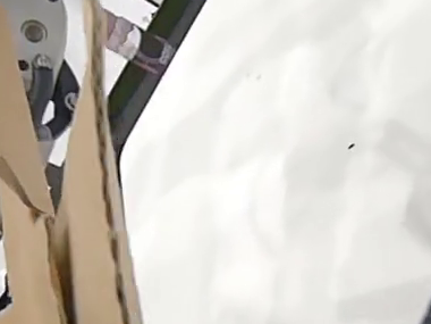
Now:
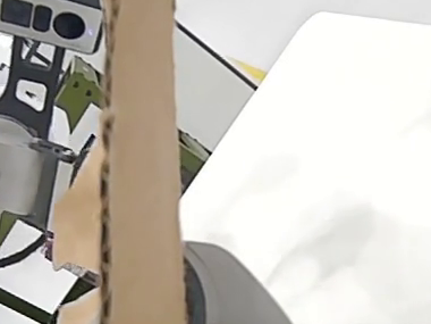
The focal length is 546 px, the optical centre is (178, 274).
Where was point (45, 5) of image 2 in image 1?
out of view
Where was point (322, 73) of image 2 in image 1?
out of view
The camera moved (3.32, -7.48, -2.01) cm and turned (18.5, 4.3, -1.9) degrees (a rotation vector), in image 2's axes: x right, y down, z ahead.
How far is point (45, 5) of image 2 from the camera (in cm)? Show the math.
In image 1: out of view, so can't triangulate
Estimated depth ≈ 29.2 cm
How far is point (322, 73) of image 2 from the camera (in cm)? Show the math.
In image 1: out of view, so can't triangulate
Estimated depth ≈ 53.7 cm
